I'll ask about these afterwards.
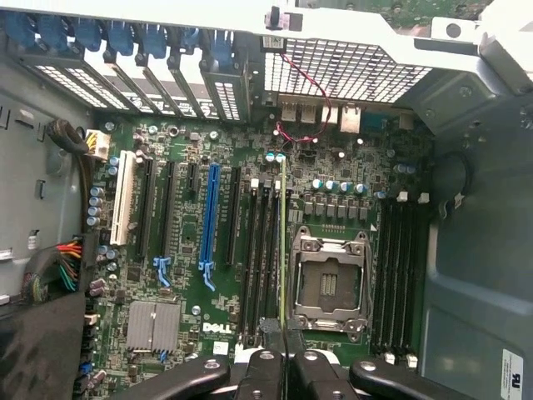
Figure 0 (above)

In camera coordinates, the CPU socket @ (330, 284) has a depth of 306 mm.
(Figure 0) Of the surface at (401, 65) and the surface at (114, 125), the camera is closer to the surface at (401, 65).
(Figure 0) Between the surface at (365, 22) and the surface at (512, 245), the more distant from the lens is the surface at (512, 245).
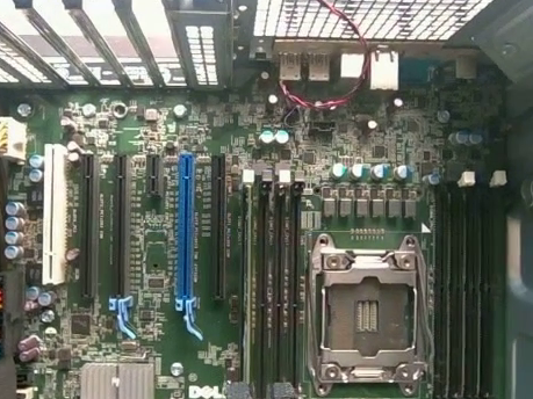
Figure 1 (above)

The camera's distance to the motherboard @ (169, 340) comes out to 286 mm.
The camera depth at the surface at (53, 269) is 269 mm.
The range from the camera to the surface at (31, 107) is 289 mm.
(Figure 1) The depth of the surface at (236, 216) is 296 mm.
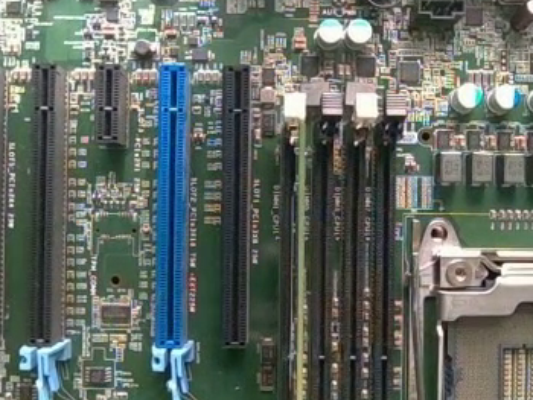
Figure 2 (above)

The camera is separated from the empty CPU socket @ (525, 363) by 198 mm.
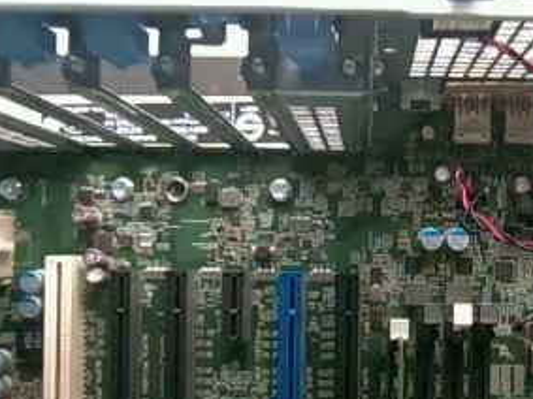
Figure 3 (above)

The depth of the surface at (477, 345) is 262 mm.
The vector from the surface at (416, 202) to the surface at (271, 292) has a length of 64 mm.
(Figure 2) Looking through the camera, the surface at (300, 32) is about 203 mm away.
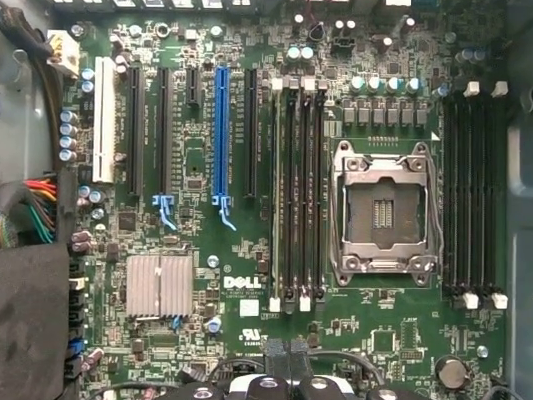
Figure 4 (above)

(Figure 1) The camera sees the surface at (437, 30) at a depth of 263 mm.
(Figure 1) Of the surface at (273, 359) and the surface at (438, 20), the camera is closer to the surface at (438, 20).
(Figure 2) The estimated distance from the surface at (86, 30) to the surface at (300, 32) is 72 mm.
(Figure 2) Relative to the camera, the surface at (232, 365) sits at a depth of 200 mm.
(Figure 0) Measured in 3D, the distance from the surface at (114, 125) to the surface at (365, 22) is 246 mm.
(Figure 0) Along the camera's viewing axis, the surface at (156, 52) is 199 mm out.
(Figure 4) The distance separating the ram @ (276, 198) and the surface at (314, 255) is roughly 49 mm.
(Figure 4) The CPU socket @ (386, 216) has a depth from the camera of 283 mm.
